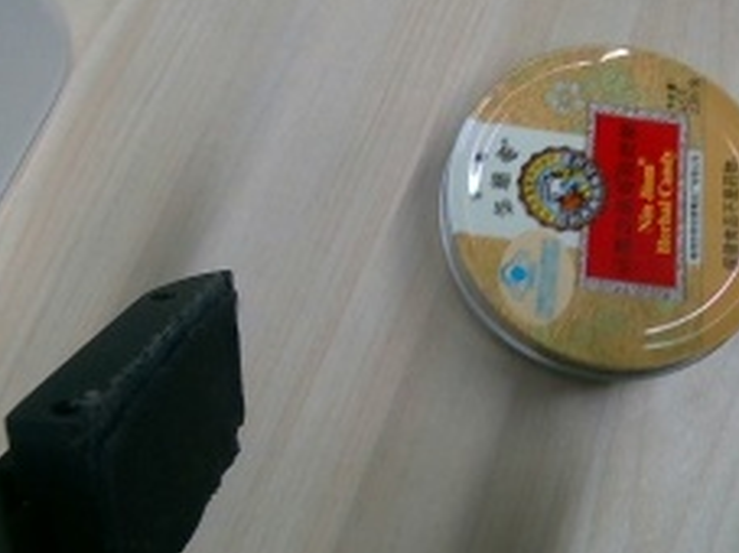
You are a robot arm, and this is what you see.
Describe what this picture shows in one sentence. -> A round gold-coloured tin of herbal candy sits on a pale wood-grain surface, with a black gripper finger at the lower left and the corner of a grey object at the upper left.
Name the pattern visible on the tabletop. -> Pale wood grain
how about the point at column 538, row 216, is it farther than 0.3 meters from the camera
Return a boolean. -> false
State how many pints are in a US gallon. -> Eight pints
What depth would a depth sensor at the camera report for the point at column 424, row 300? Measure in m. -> 0.16 meters
